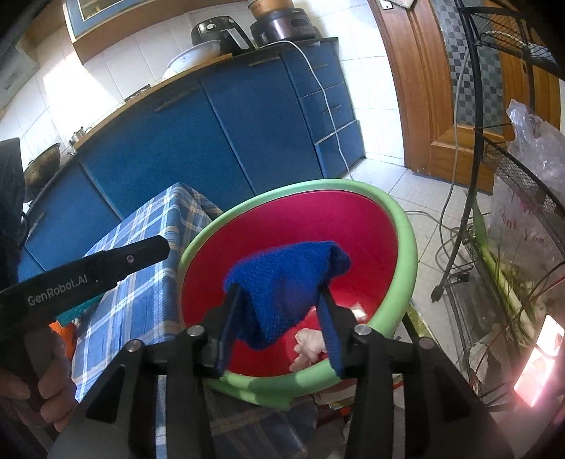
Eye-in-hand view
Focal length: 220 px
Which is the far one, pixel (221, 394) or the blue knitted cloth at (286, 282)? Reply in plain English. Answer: Out of pixel (221, 394) and the blue knitted cloth at (286, 282), the one further from the camera is pixel (221, 394).
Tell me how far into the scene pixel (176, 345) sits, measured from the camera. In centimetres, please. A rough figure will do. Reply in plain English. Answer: Pixel (176, 345) is at a depth of 6 cm.
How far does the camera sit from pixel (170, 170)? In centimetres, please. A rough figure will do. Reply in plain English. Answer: The photo places pixel (170, 170) at a depth of 63 cm.
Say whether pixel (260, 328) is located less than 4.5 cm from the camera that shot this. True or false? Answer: false
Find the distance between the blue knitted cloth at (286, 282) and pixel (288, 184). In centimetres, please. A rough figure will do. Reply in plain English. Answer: A straight line from the blue knitted cloth at (286, 282) to pixel (288, 184) would be 90 cm long.
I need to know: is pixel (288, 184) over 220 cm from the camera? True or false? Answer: false
